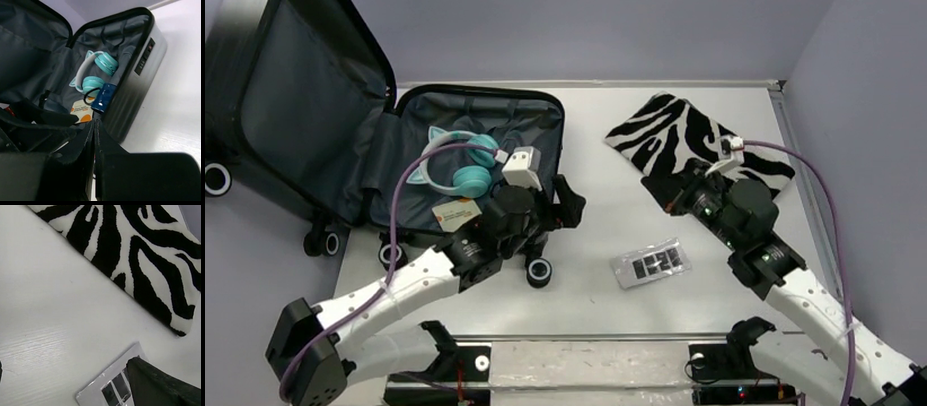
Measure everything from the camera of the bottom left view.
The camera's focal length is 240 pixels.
**Operator check: the packet at (111, 396) left or right of TCP?
a. right b. left**
a.

**Operator check: the zebra cloth at (132, 254) left or right of TCP?
a. left b. right**
b.

**how far forward along the gripper's pointing direction is the packet at (111, 396) relative to the finger tips
a. 0.085 m b. 0.134 m**
a.

**Along the approach axis only, how far from the fingertips to the zebra cloth at (132, 254)?
a. 0.333 m b. 0.228 m**
a.

